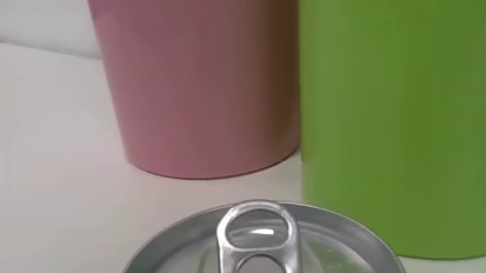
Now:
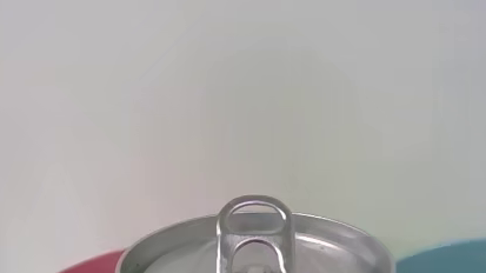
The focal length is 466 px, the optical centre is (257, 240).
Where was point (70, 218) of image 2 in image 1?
out of view
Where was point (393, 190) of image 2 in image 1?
out of view
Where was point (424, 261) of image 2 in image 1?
out of view
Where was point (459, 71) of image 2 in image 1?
out of view
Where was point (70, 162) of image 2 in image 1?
out of view
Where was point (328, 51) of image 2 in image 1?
out of view
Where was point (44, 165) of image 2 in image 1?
out of view
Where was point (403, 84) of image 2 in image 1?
out of view
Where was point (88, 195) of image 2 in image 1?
out of view
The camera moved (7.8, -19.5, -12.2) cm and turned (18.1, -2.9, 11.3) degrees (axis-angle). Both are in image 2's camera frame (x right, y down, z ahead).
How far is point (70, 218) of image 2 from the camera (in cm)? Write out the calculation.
In image 1: out of view, so can't triangulate
Depth by eye ≈ 65.7 cm
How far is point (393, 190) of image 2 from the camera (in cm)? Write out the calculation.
In image 1: out of view, so can't triangulate
Depth by eye ≈ 41.5 cm
